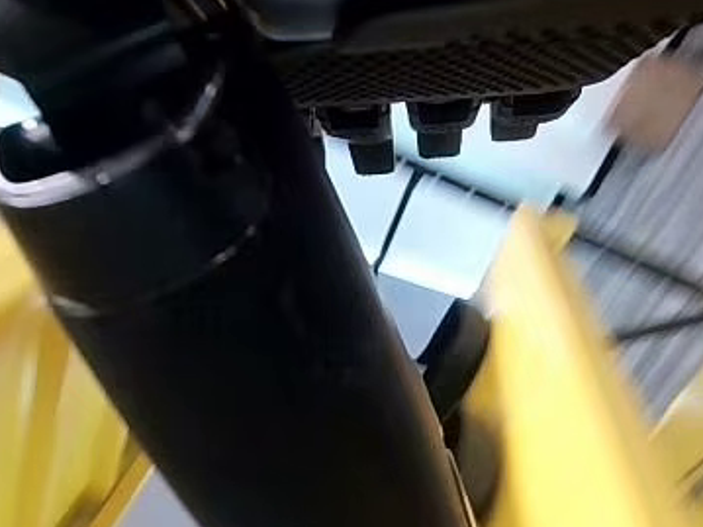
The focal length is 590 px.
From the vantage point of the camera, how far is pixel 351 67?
0.226 feet

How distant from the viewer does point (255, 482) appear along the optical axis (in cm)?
6.2

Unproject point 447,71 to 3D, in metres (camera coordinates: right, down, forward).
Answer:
(0.011, -0.022, 0.069)

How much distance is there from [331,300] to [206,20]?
0.027 m

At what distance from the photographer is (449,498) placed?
7.5 cm

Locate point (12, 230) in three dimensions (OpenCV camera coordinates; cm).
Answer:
(-3.1, -0.3, 5.6)

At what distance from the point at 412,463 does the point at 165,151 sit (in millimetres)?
43

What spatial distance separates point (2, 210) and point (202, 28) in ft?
0.079

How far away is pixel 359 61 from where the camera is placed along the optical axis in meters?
0.066

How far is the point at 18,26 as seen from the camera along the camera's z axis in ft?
0.168

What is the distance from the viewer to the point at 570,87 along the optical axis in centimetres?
7.8

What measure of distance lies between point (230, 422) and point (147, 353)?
10 millimetres

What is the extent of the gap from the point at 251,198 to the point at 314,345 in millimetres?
15

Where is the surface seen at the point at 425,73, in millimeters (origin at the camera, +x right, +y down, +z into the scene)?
(9, -22, 70)

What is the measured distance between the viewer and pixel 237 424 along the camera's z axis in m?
0.059

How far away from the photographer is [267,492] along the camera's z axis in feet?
0.204

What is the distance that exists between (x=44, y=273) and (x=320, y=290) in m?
0.025

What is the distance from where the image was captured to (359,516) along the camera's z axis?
66 mm
